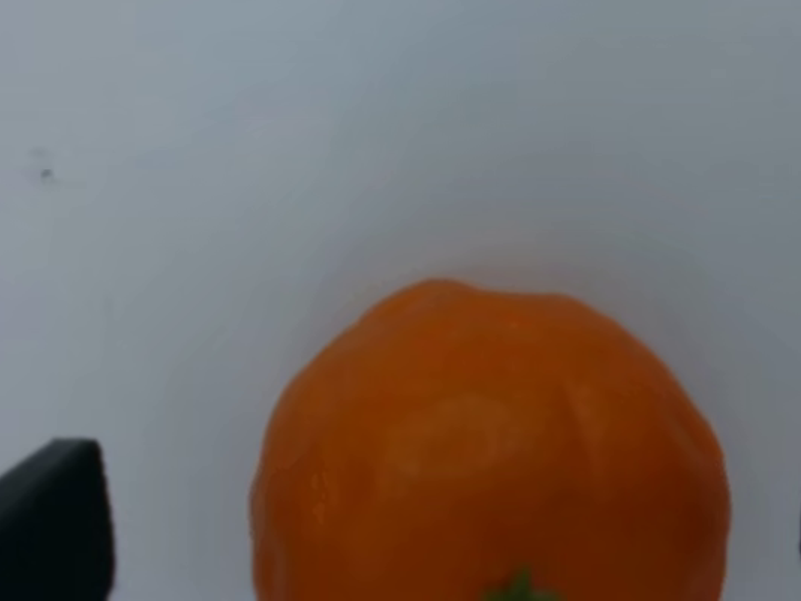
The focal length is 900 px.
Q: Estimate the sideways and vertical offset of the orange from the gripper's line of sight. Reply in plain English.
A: Needs 0.5 cm to the right and 0.3 cm up to point at the orange.
